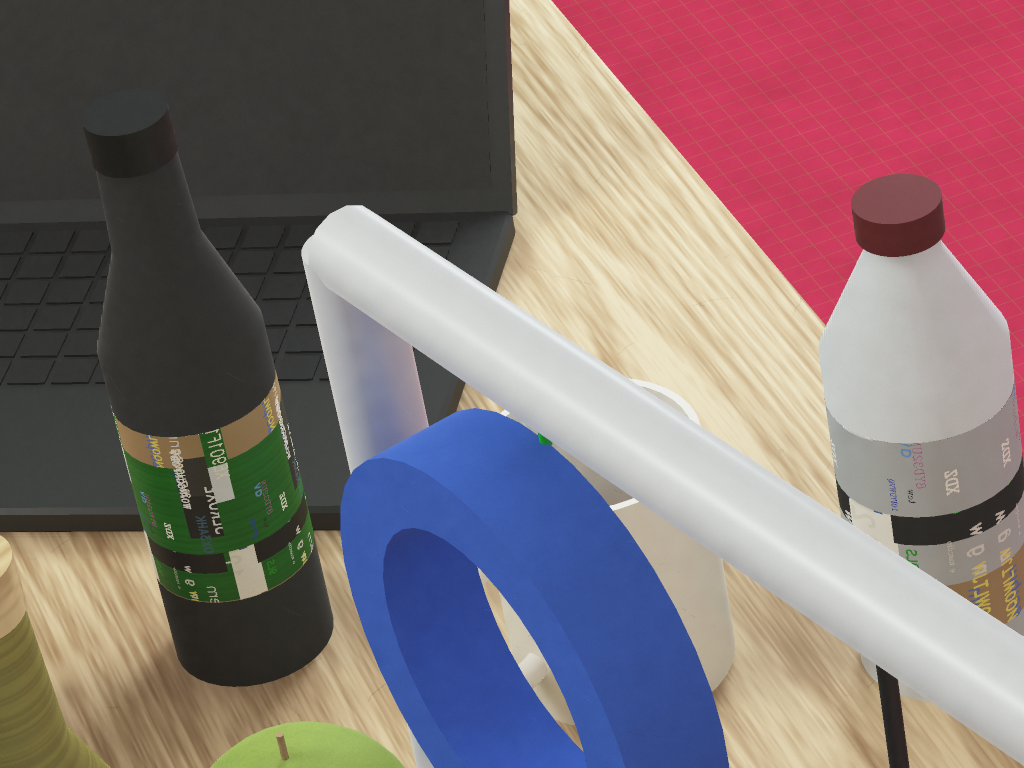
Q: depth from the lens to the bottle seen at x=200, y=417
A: 141 centimeters
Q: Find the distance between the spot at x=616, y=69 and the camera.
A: 316 centimeters
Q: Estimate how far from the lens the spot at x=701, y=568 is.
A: 140 centimeters
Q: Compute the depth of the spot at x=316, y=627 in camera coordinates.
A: 148 centimeters
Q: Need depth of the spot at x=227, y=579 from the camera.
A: 145 centimeters
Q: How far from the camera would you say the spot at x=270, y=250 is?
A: 169 centimeters
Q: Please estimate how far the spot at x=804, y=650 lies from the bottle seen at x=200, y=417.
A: 23 centimeters
